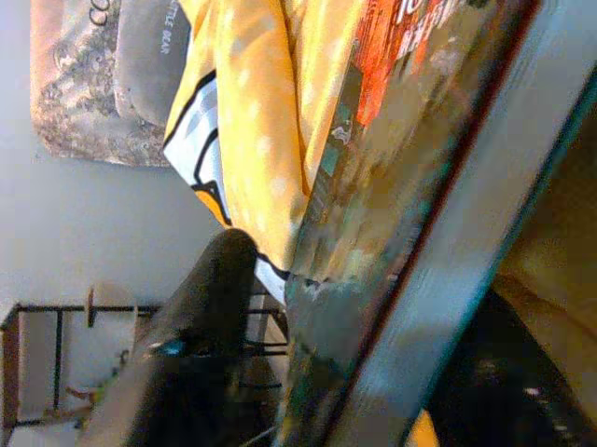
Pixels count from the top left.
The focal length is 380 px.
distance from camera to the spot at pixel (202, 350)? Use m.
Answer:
0.062
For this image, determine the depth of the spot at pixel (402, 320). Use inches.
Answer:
2.4
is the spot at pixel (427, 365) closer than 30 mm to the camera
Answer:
no
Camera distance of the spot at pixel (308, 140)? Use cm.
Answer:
21.9
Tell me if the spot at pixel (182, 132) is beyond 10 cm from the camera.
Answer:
yes
